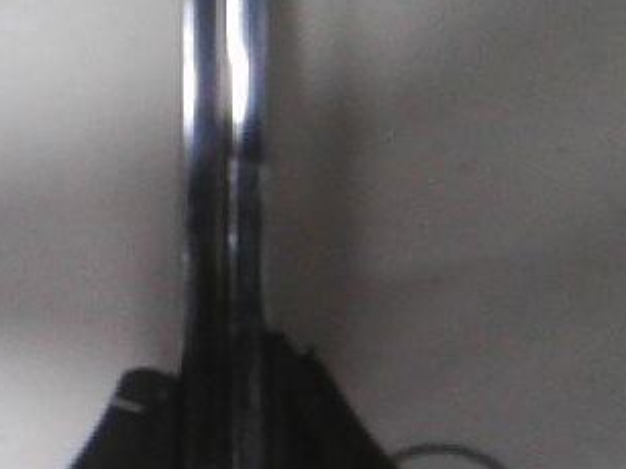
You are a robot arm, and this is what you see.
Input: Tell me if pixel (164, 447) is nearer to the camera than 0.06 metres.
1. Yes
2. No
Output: 2
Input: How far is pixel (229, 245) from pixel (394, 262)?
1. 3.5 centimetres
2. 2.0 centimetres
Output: 2
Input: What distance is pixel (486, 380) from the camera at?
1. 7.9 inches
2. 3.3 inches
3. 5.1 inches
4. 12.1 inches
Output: 3
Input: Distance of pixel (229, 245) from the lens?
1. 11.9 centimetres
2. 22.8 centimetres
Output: 1
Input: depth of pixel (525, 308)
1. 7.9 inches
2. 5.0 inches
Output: 2
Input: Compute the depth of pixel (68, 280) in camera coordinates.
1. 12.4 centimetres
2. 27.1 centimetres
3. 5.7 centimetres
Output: 1
